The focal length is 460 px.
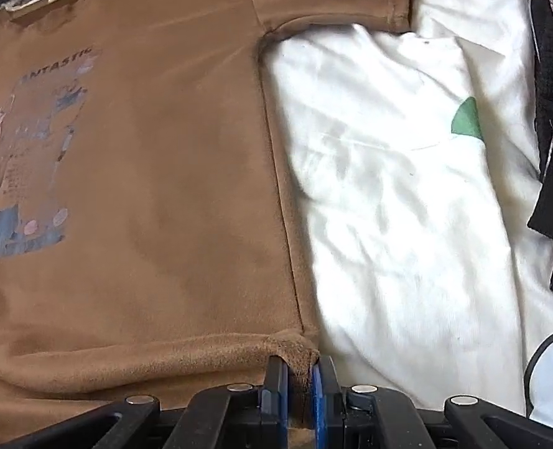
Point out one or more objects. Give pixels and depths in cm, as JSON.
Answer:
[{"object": "bed", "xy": [401, 183], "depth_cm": 28.7}]

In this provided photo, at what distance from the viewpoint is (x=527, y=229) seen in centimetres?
24.8

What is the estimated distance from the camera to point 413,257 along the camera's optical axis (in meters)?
0.263

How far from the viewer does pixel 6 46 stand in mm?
511

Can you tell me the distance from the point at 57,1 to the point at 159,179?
392 millimetres

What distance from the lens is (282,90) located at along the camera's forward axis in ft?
1.169

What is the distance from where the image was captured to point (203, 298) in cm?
28.5

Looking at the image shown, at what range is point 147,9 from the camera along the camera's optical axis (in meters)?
0.452

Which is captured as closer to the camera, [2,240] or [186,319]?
[186,319]

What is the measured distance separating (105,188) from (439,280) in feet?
0.846

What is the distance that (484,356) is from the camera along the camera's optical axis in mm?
224

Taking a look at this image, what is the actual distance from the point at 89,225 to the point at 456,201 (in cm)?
26.5

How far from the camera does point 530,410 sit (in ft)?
0.683

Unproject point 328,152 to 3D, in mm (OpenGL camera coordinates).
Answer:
(36, 50, -314)

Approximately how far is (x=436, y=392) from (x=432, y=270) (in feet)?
0.232

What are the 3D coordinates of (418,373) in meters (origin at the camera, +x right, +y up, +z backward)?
(0.077, -0.081, -0.232)

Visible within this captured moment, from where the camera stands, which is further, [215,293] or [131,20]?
[131,20]
